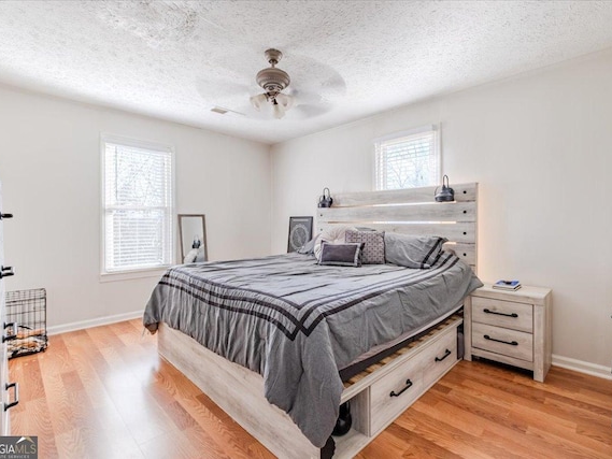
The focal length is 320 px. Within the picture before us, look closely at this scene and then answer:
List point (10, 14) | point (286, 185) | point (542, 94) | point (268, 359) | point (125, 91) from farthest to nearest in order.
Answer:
1. point (286, 185)
2. point (125, 91)
3. point (542, 94)
4. point (10, 14)
5. point (268, 359)

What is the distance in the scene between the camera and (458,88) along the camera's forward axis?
3120mm

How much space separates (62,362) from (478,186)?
401cm

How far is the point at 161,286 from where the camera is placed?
2.77 m

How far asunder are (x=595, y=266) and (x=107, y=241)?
4.78 meters

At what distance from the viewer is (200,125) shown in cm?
438

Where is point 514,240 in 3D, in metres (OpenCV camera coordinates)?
(1.88, 0.10, 2.86)

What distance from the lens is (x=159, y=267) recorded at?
420cm

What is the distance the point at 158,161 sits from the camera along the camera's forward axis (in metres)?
4.18

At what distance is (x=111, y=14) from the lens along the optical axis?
6.72 feet

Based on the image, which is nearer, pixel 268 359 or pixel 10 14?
pixel 268 359

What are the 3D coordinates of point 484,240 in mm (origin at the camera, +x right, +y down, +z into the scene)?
(1714, 103, 3047)

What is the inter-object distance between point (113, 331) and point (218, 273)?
1888 millimetres

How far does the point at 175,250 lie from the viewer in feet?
14.2

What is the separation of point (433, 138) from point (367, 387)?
2.69m

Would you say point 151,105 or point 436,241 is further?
point 151,105

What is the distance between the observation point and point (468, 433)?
179cm

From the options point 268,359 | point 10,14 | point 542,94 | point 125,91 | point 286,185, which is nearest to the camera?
point 268,359

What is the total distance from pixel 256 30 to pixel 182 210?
9.08 ft

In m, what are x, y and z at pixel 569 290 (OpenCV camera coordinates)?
(2.16, 0.50, 2.58)

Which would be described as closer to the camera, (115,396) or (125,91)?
(115,396)

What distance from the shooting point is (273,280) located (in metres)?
2.27

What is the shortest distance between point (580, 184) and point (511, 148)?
0.61m
